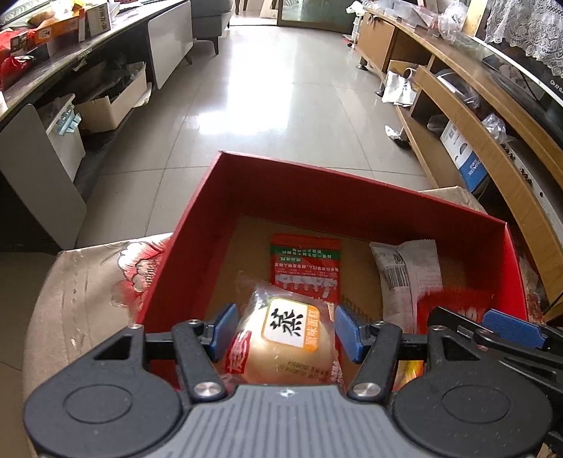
(1) I'm trying to tell which is farther from the camera, the surface at [437, 207] or the bun packet @ [284, 343].
Solution: The surface at [437, 207]
(2) how far between the surface at [468, 364] and the surface at [376, 30]
[centimeters]
Solution: 138.1 centimetres
(3) Let me know the depth of the red box @ [197, 212]. [centimeters]
Solution: 18.9 centimetres
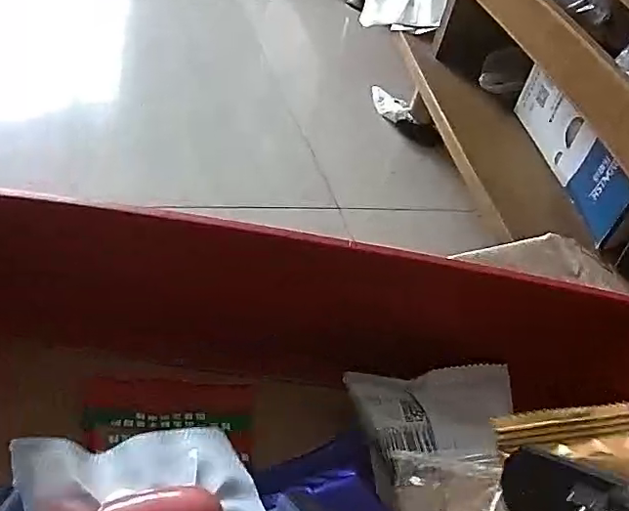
(4) I'm trying to tell which is farther from the camera, the surface at [396, 354] or the surface at [66, 63].
Solution: The surface at [66, 63]
(5) how far between the red box @ [243, 283] and the white packet @ [429, 405]
[centimeters]
Solution: 8.0 centimetres
(6) Let me know the depth of the white packet @ [429, 405]. [centimeters]
Solution: 25.7 centimetres
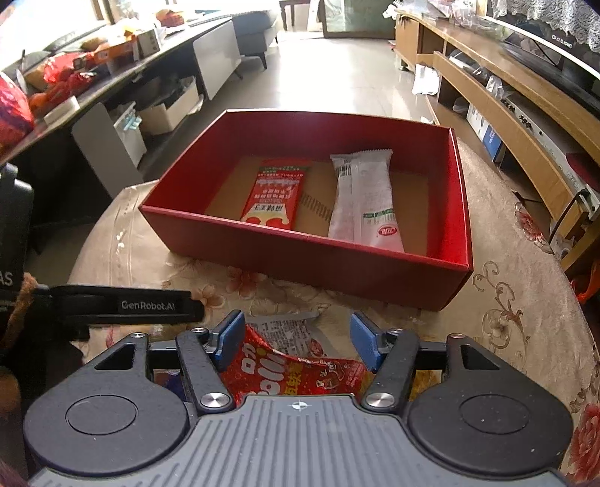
(7) I'm trying to tell which is farther from the camera, the crumpled red snack packet @ [296, 369] or the red sachet @ [275, 194].
Solution: The red sachet
(8) how far between the red sachet @ [275, 194] and the crumpled red snack packet @ [296, 369]
[centimeters]
Solution: 18.7 centimetres
(9) Let me know the depth of the red box @ [311, 258]. [centimeters]
Solution: 20.3 centimetres
